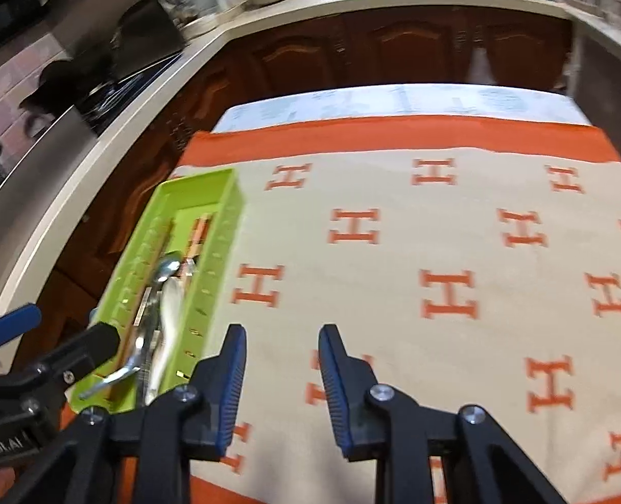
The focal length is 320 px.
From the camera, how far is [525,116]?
35.9 centimetres

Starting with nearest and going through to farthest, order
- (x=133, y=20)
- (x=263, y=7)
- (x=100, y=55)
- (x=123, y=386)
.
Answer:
(x=123, y=386), (x=100, y=55), (x=133, y=20), (x=263, y=7)

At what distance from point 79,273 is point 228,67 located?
0.735 metres

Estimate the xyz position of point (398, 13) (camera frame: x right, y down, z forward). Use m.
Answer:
(0.264, -0.662, 0.663)

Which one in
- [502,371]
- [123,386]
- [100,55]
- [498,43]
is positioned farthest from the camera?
[498,43]

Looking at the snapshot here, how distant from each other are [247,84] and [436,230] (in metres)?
0.882

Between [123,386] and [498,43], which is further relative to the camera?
[498,43]

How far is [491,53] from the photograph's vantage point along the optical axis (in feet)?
2.252

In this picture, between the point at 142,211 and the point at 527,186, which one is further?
the point at 142,211

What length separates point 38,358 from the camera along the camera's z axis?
8.6 centimetres

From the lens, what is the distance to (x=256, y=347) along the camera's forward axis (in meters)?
0.257

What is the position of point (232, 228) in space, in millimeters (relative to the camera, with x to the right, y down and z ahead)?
(-86, -25, 335)

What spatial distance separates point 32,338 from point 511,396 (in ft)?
1.778

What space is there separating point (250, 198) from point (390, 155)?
179 mm

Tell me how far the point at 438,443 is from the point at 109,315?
318 millimetres

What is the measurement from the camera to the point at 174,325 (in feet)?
0.879

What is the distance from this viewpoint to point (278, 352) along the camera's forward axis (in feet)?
0.820

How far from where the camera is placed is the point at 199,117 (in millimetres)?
690

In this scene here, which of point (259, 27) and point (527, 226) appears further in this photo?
point (259, 27)

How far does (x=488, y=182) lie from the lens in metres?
0.300

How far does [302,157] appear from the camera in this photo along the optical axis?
39.5cm

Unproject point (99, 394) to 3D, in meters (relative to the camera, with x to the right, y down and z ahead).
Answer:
(-0.208, 0.146, 0.238)

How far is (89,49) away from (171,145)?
13.25 inches
